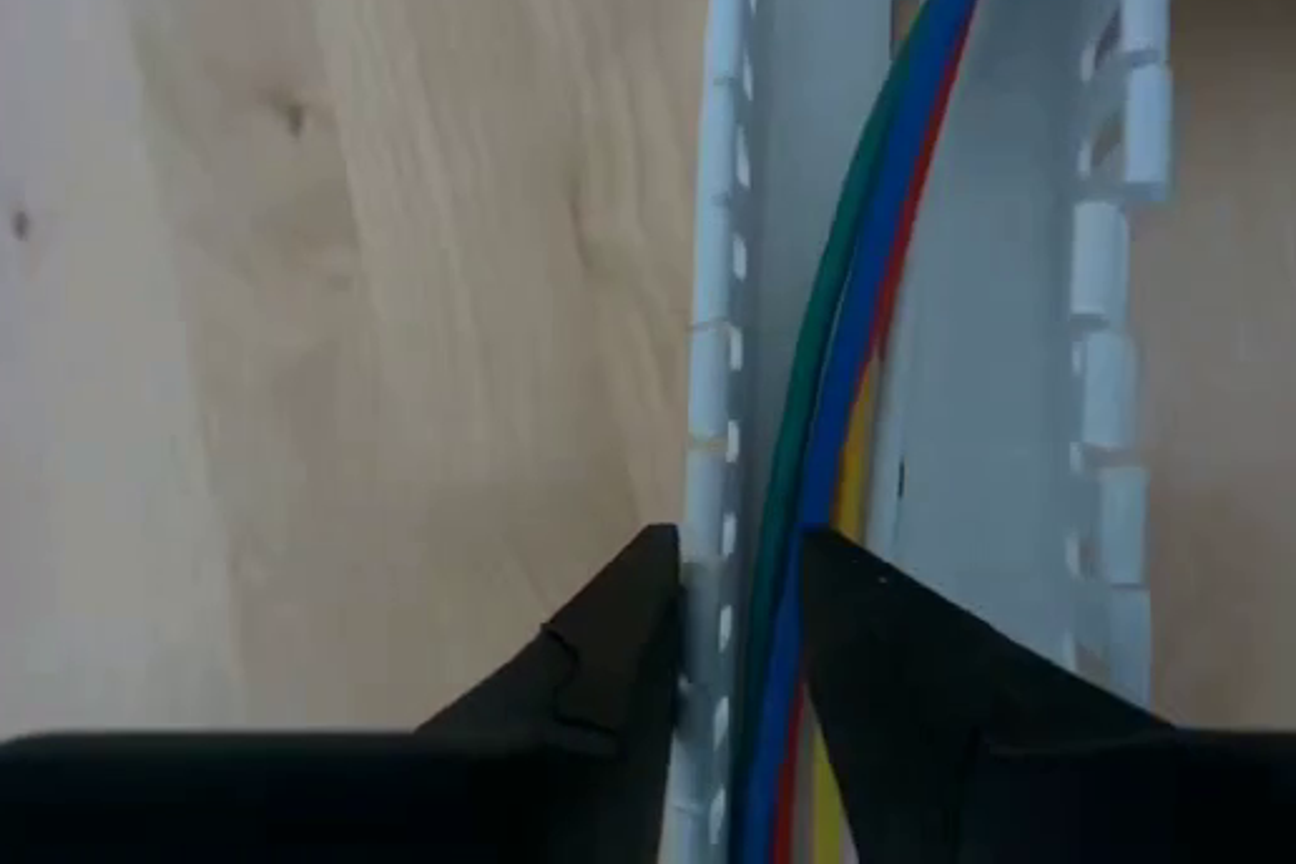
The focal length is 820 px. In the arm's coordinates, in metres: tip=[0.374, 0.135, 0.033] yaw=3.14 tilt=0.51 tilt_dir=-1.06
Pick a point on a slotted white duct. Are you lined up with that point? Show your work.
Slotted white duct: at (920, 413)
Spot straight below the gripper: (748, 561)
Gap right in the picture ~ 0.023 m
Gap up in the picture ~ 0.021 m
Picture right, in the arm's axes = (cos(yaw), sin(yaw)) = (cos(3.14), sin(3.14)) = (-1.000, 0.002)
Picture up, in the arm's axes = (-sin(yaw), cos(yaw)) = (-0.002, -1.000)
Move = gap right * picture right + gap up * picture up = 0.023 * (-1.000, 0.002) + 0.021 * (-0.002, -1.000) = (-0.023, -0.021) m
Goal = tip + move = (0.374, 0.135) + (-0.023, -0.021) = (0.351, 0.114) m
Length of the move = sqrt((-0.023)**2 + (-0.021)**2) = 0.031 m
Lined up (within 0.02 m)? 0.031 >= 0.02, so no
